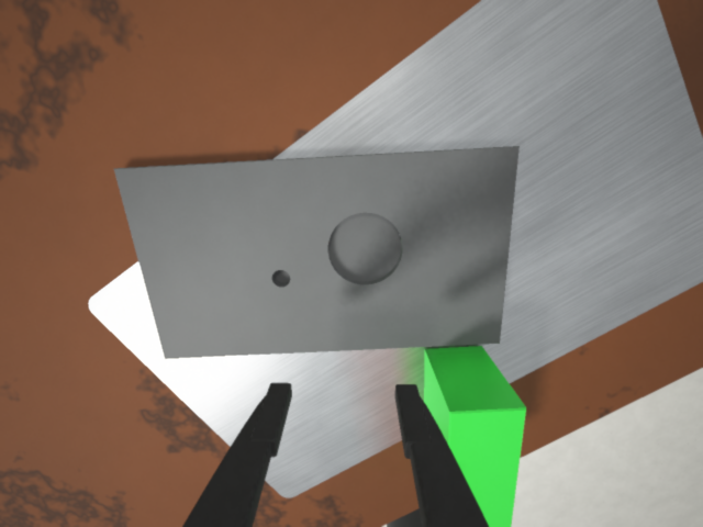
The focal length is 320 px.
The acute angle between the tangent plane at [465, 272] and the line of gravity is 90°.
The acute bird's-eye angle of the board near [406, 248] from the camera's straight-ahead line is 88°.
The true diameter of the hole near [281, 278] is 11 mm.
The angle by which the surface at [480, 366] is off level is 90°.
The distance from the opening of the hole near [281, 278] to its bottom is 7 mm.
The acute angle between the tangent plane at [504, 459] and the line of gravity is 90°.
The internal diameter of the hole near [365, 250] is 44 mm.
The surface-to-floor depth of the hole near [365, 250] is 6 mm.
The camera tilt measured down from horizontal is 72°.
